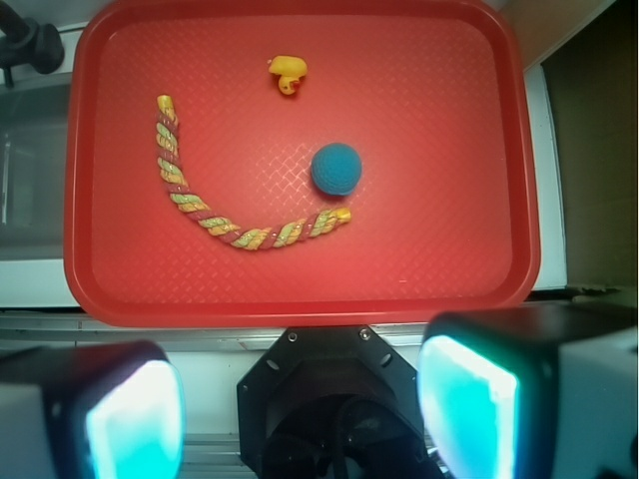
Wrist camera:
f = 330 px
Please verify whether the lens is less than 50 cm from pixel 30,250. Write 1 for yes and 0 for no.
1

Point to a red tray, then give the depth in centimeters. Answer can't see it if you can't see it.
439,249, 28.3 cm

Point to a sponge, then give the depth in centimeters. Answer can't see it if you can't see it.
can't see it

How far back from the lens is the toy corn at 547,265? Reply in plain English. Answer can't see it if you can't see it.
can't see it

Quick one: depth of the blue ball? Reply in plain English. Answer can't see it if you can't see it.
Looks like 25.5 cm.

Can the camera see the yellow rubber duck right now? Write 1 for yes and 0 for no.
1

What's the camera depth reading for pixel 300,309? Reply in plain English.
About 27.1 cm from the camera.

